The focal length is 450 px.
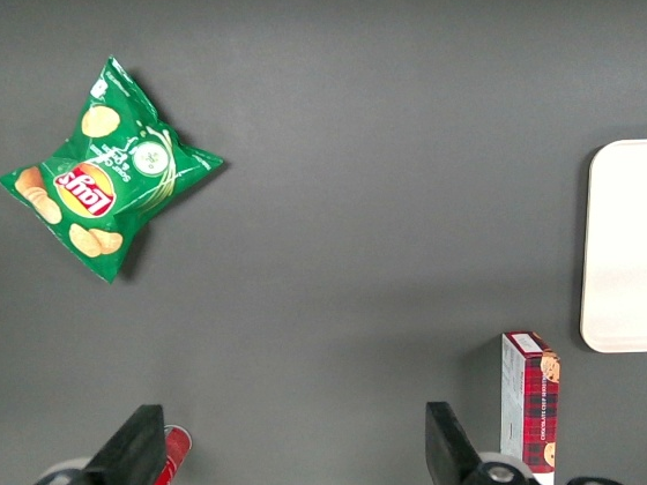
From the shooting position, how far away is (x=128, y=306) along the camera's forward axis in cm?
59.4

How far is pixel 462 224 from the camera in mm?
564

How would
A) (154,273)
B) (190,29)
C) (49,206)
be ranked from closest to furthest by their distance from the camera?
(49,206)
(190,29)
(154,273)

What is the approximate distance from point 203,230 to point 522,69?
43.5 cm

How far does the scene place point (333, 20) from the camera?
0.54m

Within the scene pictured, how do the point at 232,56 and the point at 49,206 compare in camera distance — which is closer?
the point at 49,206

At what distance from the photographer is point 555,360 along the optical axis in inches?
19.61

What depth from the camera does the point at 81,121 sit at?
0.51 metres

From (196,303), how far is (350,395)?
0.792 ft

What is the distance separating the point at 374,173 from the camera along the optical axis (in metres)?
0.56

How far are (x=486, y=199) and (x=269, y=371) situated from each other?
0.36m

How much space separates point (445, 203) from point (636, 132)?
0.24m

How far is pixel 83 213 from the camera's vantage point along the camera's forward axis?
1.664 feet

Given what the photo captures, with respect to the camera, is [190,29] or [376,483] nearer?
[190,29]

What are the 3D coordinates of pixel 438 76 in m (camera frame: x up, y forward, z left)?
(0.198, 0.542, -0.137)

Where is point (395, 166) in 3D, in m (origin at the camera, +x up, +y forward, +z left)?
(0.093, 0.558, -0.089)

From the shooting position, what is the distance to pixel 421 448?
1.994 feet

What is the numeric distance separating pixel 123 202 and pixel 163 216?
0.07 metres

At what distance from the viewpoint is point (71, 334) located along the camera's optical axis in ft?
1.98

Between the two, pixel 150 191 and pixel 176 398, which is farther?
pixel 176 398

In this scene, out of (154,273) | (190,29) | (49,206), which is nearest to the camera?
(49,206)

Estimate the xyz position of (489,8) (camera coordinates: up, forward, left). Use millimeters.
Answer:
(272, 530, -193)

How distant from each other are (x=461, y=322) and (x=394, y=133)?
25.8 cm
